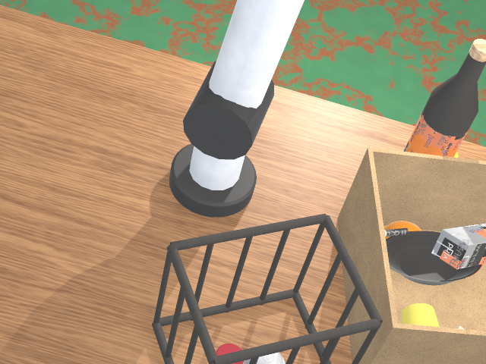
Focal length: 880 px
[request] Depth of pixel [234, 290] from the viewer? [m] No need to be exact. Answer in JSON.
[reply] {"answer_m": 1.2}
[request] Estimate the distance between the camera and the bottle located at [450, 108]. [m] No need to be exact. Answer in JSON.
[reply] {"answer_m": 1.3}
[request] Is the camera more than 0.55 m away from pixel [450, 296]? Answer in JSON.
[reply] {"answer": true}
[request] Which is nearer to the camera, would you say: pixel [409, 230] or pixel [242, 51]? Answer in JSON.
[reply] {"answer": "pixel [242, 51]"}
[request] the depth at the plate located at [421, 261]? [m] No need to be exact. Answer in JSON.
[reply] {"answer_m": 1.3}
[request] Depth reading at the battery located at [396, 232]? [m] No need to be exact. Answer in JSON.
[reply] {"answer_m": 1.3}
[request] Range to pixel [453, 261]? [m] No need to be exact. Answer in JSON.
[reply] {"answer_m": 1.2}
